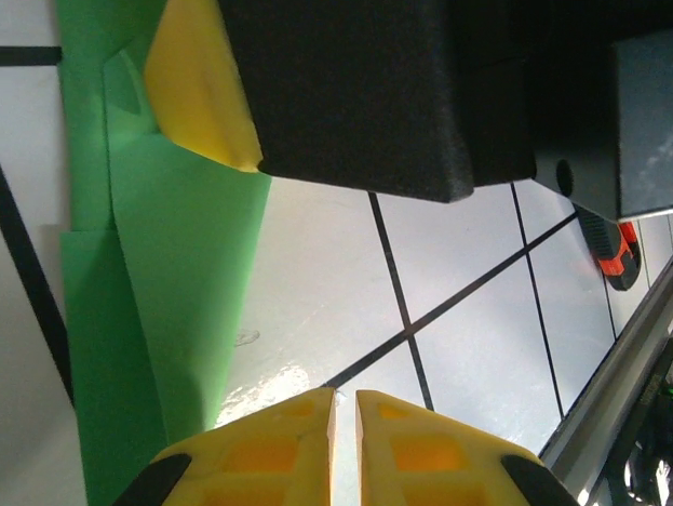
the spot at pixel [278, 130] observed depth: 7.1 centimetres
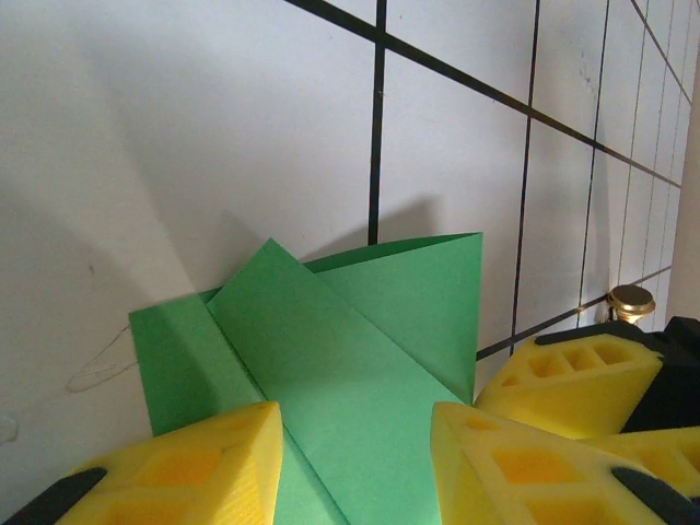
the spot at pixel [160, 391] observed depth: 7.8 centimetres
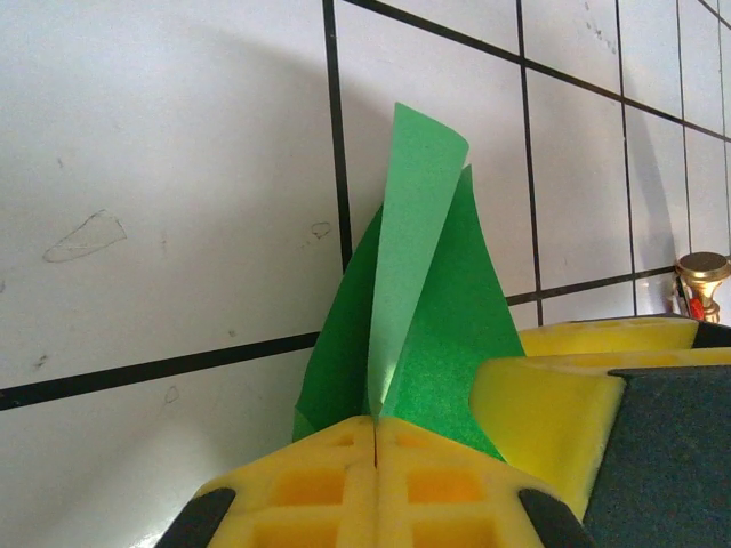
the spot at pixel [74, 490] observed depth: 8.9 centimetres
